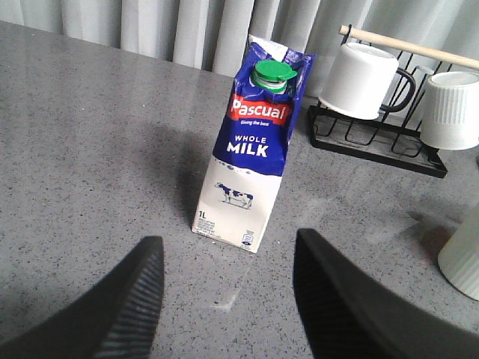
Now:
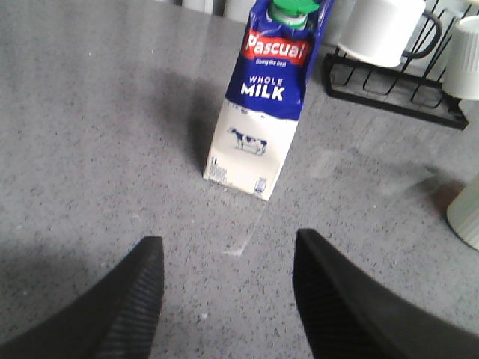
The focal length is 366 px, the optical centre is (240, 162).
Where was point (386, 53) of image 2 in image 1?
[365, 109]
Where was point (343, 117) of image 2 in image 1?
[327, 166]
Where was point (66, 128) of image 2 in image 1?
[56, 183]
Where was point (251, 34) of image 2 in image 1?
[236, 98]
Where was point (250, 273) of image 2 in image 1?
[238, 331]
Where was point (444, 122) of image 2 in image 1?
[424, 170]
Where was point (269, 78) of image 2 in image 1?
[253, 137]
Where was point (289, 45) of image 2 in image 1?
[271, 107]
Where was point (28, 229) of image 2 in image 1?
[14, 288]
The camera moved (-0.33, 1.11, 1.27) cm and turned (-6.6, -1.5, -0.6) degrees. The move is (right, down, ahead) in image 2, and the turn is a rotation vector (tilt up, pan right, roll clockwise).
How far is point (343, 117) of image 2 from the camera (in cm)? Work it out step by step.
Same point in image 1: (327, 166)
Lens distortion: small
Without the rotation = (327, 166) rotated by (6.6, 1.5, 0.6) degrees = (338, 125)
Parallax in y = 125 - 117 = 8 px, too small to triangulate
Depth by eye: about 54.5 cm
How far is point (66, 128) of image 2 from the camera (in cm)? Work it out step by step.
Same point in image 1: (56, 183)
Lens distortion: small
Without the rotation = (56, 183) rotated by (6.6, 1.5, 0.6) degrees = (68, 139)
Parallax in y = 139 - 128 = 11 px
Pixels from centre = 139 - 162 = -23 px
Depth = (focal length * move down - pixels from centre * move ahead) / parallax = (366 * 1.11 - (-23) * 1.27) / 11 = (406.26 - (-29.21)) / 11 = 435.47 / 11 = 39.6 cm
